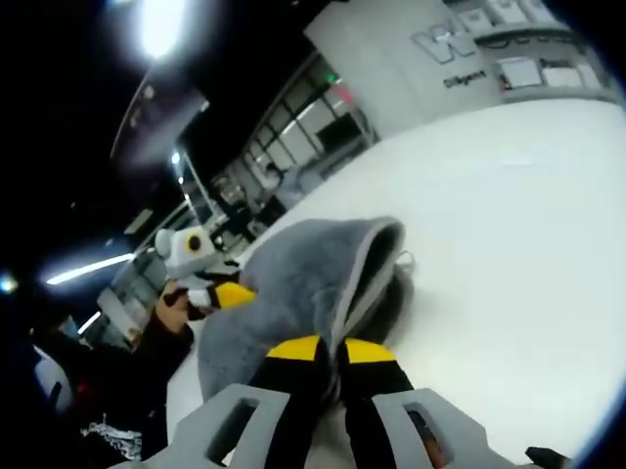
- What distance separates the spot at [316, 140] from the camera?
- 395.5 centimeters
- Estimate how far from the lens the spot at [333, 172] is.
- 221.4 centimeters
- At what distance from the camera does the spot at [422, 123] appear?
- 200.9 centimeters
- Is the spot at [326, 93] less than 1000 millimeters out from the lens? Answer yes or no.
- No
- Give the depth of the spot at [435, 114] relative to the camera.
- 183.7 centimeters
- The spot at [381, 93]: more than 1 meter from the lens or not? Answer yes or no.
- Yes
